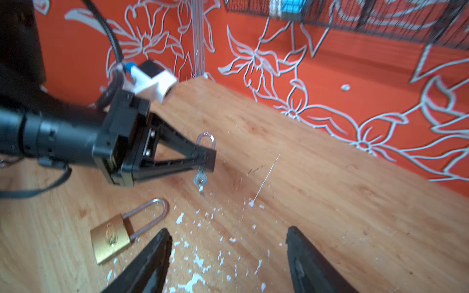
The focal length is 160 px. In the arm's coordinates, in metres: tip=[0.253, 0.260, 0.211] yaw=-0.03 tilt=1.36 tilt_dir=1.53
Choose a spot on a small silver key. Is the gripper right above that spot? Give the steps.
Small silver key: at (200, 180)
Spot straight below the gripper: below the picture
Offset right in the picture ≈ -0.031 m
Offset up in the picture ≈ 0.093 m
Picture right, in the arm's axes = (cos(yaw), sin(yaw)) = (cos(-0.03), sin(-0.03)) = (1.000, -0.030)
Picture up, in the arm's axes = (-sin(yaw), cos(yaw)) = (0.030, 1.000)
Move = offset right × picture right + offset up × picture up = -0.031 × (1.000, -0.030) + 0.093 × (0.030, 1.000) = (-0.028, 0.094) m
Target = tip + move = (0.253, 0.260) + (-0.028, 0.094) = (0.225, 0.354) m
Distance to move = √((-0.028)² + 0.094²) = 0.098 m
Lined up (within 0.02 m)? 0.098 ≥ 0.02, so no
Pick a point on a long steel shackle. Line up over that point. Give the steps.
Long steel shackle: at (140, 208)
Spot straight below the gripper: below the picture
Offset right in the picture ≈ -0.154 m
Offset up in the picture ≈ 0.127 m
Picture right, in the arm's axes = (cos(yaw), sin(yaw)) = (cos(-0.03), sin(-0.03)) = (1.000, -0.030)
Picture up, in the arm's axes = (-sin(yaw), cos(yaw)) = (0.030, 1.000)
Move = offset right × picture right + offset up × picture up = -0.154 × (1.000, -0.030) + 0.127 × (0.030, 1.000) = (-0.150, 0.132) m
Target = tip + move = (0.253, 0.260) + (-0.150, 0.132) = (0.103, 0.392) m
Distance to move = √((-0.150)² + 0.132²) = 0.200 m
Already lined up (within 0.02 m)? 0.200 ≥ 0.02, so no
